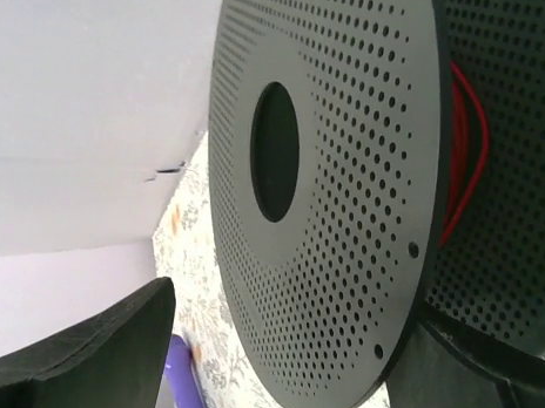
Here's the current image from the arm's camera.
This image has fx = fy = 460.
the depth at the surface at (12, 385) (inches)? Roughly 2.4 inches.
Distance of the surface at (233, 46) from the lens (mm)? It's roughly 217 millimetres from the lens.
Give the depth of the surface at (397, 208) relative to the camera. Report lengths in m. Depth: 0.112 metres.
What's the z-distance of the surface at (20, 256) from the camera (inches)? Somewhere near 35.0 inches.
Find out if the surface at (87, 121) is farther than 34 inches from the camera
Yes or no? No.
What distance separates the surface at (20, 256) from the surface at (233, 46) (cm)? The distance is about 83.8 centimetres.
